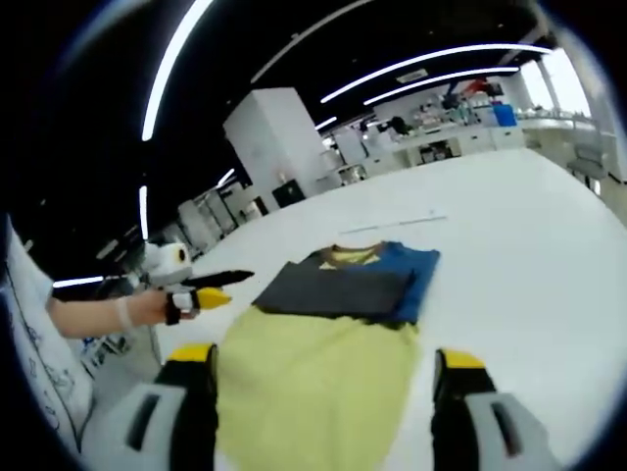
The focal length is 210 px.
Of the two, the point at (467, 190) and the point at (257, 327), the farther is the point at (467, 190).
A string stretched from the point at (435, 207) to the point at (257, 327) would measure 18.4 inches.
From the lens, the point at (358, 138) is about 84.6 inches away.
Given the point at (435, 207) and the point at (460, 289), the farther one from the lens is the point at (435, 207).
